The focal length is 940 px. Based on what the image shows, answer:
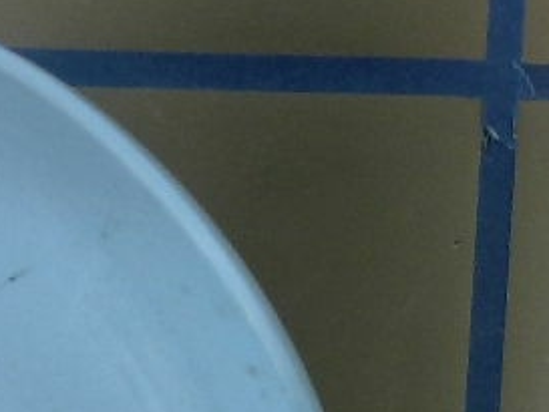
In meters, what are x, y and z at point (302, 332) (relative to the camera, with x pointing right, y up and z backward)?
(0.008, -0.036, -0.264)

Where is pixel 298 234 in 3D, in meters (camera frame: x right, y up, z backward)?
(0.007, -0.008, -0.262)

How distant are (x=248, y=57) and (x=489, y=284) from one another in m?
0.092

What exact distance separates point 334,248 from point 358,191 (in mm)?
17

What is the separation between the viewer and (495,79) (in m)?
0.258

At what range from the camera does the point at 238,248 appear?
262 millimetres

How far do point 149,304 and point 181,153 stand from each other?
0.284 ft

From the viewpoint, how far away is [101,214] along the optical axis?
178 mm

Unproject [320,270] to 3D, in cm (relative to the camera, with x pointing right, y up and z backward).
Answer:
(1.3, -1.8, -26.3)

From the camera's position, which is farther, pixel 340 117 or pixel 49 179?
pixel 340 117

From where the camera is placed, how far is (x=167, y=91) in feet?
0.855

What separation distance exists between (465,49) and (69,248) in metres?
0.130

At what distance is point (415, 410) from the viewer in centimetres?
26.4

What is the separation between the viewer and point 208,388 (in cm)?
18.1

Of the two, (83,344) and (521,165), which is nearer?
(83,344)

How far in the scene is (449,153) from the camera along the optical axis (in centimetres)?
26.0

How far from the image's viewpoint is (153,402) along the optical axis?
185 millimetres

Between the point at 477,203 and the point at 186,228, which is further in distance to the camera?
the point at 477,203

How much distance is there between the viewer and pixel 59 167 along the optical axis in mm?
176

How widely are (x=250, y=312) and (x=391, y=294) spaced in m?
0.093
